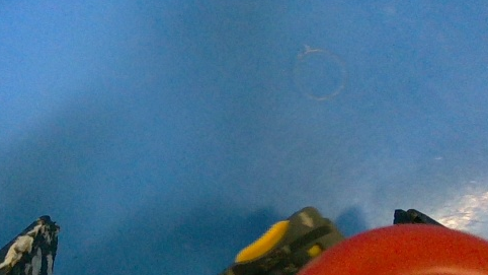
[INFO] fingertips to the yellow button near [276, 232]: 0.7 inches.
